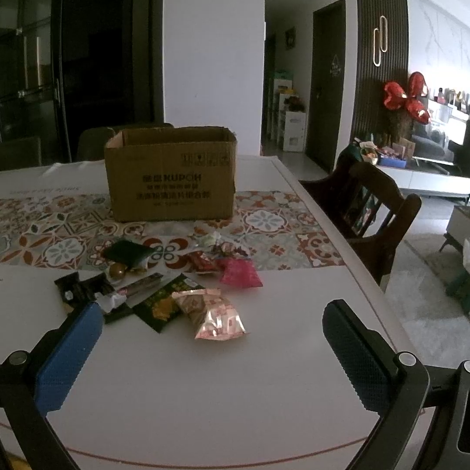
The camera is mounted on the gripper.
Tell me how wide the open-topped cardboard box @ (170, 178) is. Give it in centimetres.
22.6
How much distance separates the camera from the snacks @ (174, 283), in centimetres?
34.1
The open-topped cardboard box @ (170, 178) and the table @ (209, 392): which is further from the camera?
open-topped cardboard box
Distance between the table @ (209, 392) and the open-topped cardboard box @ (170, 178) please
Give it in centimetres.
34.0
